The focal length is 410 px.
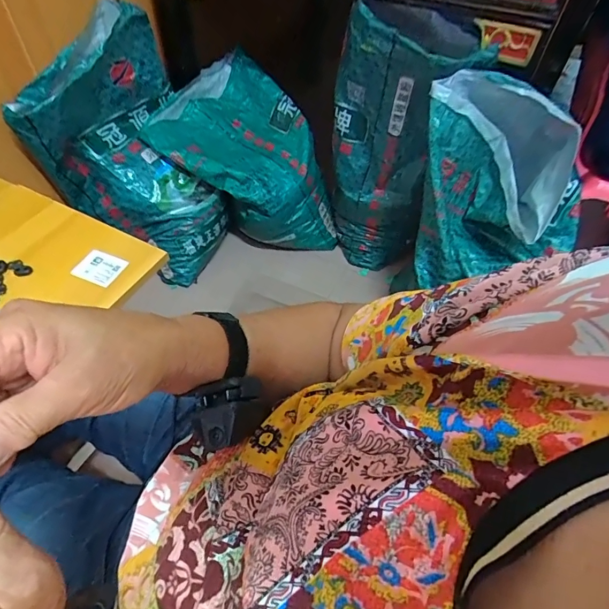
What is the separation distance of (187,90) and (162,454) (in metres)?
1.101

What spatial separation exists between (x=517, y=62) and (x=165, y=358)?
2.864 ft

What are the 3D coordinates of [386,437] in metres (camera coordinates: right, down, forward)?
(0.043, 0.070, 0.212)

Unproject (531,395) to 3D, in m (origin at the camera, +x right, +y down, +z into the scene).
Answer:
(0.105, 0.043, 0.192)

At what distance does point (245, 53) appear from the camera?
117.2 centimetres

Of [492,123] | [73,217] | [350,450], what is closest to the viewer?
[350,450]

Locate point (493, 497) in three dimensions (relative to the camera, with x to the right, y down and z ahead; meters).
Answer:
(0.079, 0.082, 0.171)

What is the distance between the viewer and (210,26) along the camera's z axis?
1116 millimetres

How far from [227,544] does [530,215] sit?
2.707 ft

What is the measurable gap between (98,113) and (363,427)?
3.507 feet

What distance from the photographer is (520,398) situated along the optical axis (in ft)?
0.635

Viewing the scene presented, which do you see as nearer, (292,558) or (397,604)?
(397,604)

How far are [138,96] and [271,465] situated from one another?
109.9cm

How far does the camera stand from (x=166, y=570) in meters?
0.253

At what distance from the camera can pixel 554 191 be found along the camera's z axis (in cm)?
76.2

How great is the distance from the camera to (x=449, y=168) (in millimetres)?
829

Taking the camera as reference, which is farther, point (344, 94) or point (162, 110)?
point (162, 110)

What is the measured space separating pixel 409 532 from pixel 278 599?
0.228 ft

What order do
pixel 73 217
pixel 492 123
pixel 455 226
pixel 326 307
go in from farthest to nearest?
pixel 455 226
pixel 492 123
pixel 73 217
pixel 326 307

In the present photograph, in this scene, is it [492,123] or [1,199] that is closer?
[1,199]

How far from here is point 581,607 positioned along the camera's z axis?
140 mm

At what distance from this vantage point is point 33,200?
1.992 ft

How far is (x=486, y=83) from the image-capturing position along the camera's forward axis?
2.534ft
